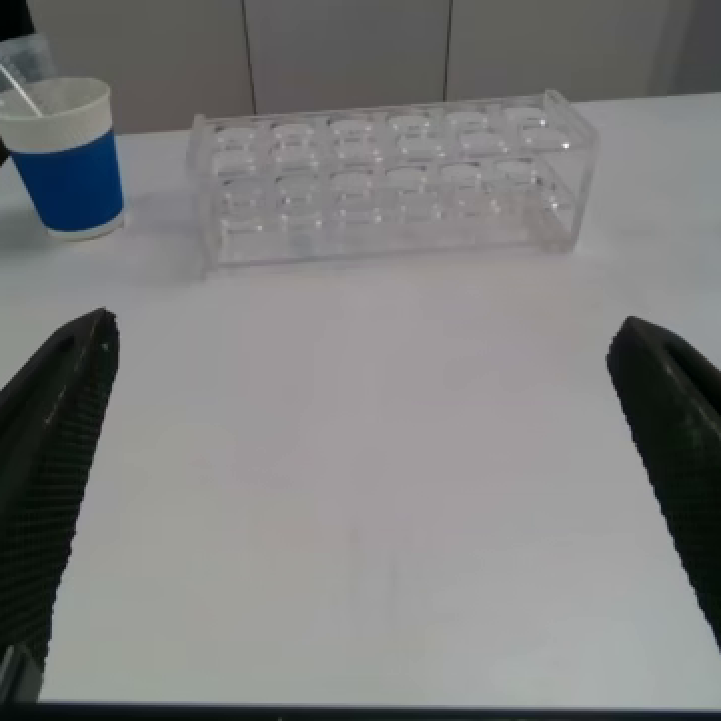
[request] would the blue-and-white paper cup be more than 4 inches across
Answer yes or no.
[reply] no
